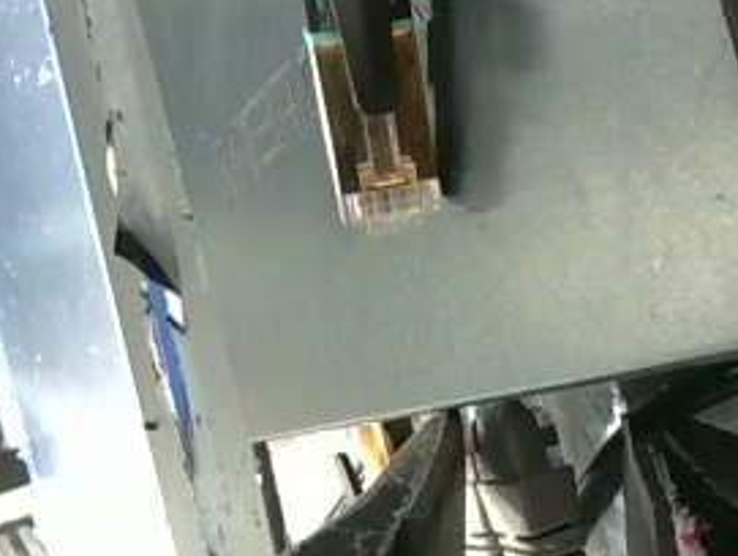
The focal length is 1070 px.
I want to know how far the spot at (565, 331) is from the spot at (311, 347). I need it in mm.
approx. 74 millimeters
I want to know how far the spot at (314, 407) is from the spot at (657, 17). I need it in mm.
approx. 109 millimeters
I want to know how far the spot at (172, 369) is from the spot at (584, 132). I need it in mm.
approx. 288 millimeters
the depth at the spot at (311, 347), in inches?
approx. 6.9 inches
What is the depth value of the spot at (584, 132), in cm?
approx. 9.7 centimeters
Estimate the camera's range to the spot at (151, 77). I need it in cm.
approx. 31.7 centimeters
